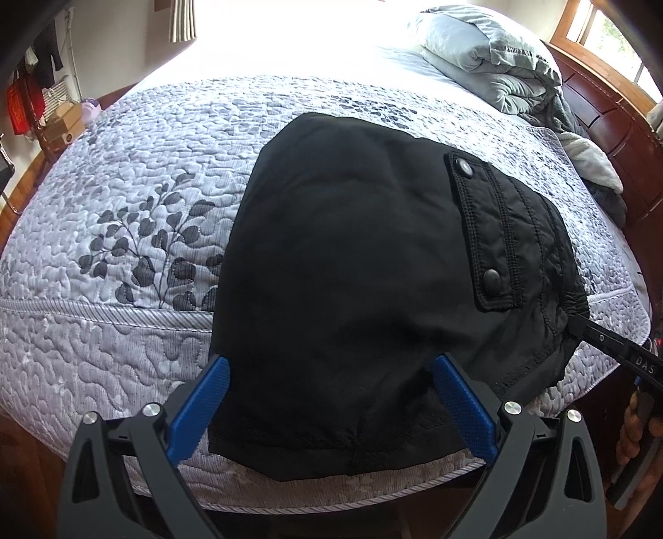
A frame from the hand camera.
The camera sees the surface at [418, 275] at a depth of 5 in.
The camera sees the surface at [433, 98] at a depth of 21 in.
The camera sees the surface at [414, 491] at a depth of 6 in.
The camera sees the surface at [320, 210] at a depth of 6 in.
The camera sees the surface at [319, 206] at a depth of 6 in.
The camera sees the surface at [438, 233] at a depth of 6 in.
